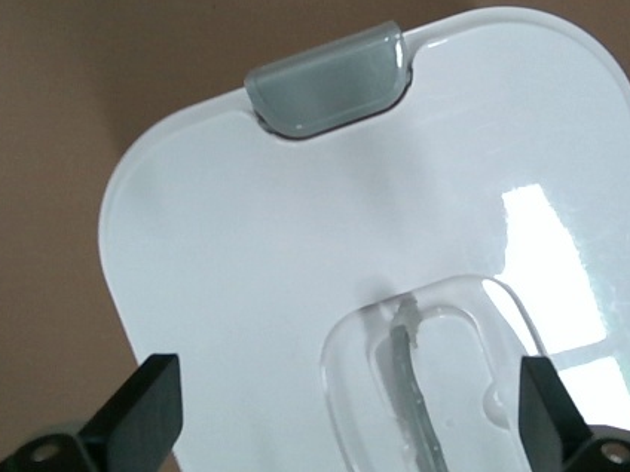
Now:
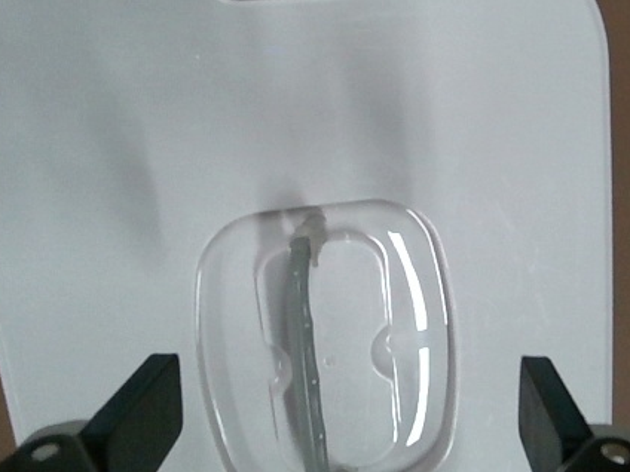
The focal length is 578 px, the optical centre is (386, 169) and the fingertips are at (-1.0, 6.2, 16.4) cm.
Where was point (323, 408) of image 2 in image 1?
[449, 468]
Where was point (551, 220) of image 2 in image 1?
[620, 259]
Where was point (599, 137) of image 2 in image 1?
out of view
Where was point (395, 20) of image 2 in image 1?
[435, 123]
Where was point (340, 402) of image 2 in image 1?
[466, 459]
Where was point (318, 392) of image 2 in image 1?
[441, 455]
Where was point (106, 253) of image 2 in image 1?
[245, 365]
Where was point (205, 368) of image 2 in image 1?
[345, 448]
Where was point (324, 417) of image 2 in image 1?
out of view
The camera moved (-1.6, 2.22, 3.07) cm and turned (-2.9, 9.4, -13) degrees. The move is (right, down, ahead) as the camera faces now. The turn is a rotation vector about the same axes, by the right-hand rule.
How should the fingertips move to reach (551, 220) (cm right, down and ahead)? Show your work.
In image 1: (620, 259)
Lens distortion: small
Without the rotation = (620, 259) rotated by (2.9, -9.4, 13) degrees = (494, 263)
Parallax in x = 494 - 551 = -57 px
Pixels from centre = 494 - 386 = 108 px
Depth = (focal length * move right - pixels from centre * move ahead) / parallax = (578 * (-1.6) - 108 * 3.07) / (-57) = (-924.8 - 331.56) / (-57) = -1256.36 / (-57) = 22.0 cm
Right of the camera = (x - centre x) * depth / focal length = (551 - 386) * 22.0 / 578 = 6.3 cm
Down from the camera = (y - centre y) * depth / focal length = (220 - 169) * 22.0 / 578 = 1.9 cm
From the fingertips = (right, down, depth) - fingertips = (6.3, 1.9, 22.0) - (-1.0, 6.2, 16.4) = (7.3, -4.3, 5.6) cm
Between the fingers? no
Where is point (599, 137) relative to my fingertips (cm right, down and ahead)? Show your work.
In image 1: out of view, so can't triangulate
Depth by eye: about 22.0 cm
Right of the camera = (x - centre x) * depth / focal length = (599 - 386) * 22.0 / 578 = 8.1 cm
Down from the camera = (y - centre y) * depth / focal length = (137 - 169) * 22.0 / 578 = -1.2 cm
From the fingertips = (right, down, depth) - fingertips = (8.1, -1.2, 22.0) - (-1.0, 6.2, 16.4) = (9.1, -7.4, 5.6) cm
Between the fingers? no
